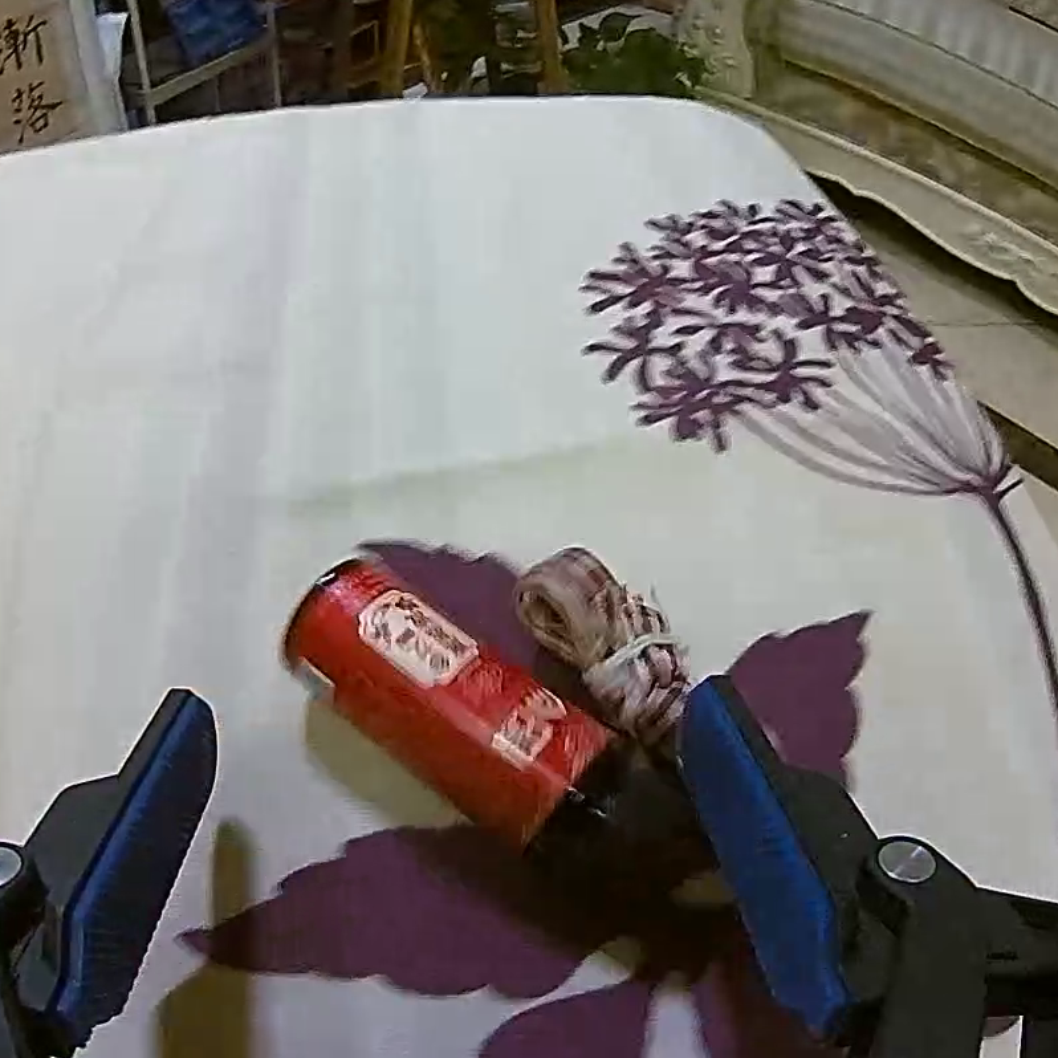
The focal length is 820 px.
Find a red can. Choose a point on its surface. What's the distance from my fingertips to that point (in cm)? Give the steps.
Where the fingertips would meet: at (444, 708), depth ≈ 13.1 cm
Red can: at (505, 751), depth ≈ 11.2 cm
Forward = object depth − fingertip depth = 11.2 − 13.1 = -1.9 cm
Right of the fingertips ≈ 0.9 cm
Down from the fingertips ≈ 0.2 cm
Distance = √(forward² + right² + down²) = √((-1.9)² + 0.9² + 0.2²) = 2.1 cm
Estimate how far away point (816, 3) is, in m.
1.08
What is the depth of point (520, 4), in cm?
111.4
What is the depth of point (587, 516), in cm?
16.1
